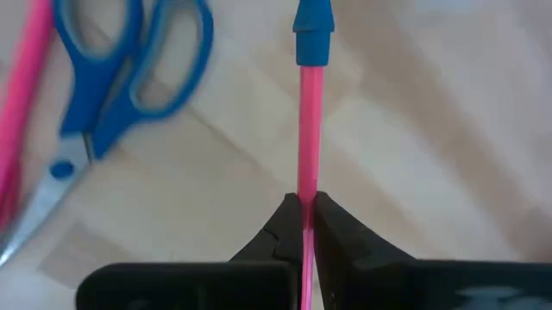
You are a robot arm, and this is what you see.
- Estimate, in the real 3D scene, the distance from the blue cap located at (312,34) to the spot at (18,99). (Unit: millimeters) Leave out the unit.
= 149
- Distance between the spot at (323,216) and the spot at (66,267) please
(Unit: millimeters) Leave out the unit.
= 170
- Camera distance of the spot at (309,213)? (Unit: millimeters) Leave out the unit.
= 93
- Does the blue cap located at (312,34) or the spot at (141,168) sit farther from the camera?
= spot at (141,168)
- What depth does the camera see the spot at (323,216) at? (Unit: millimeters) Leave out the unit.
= 83
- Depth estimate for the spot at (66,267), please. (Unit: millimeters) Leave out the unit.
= 166
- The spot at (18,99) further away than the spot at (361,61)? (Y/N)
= N
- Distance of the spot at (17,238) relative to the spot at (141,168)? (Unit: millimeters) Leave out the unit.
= 77
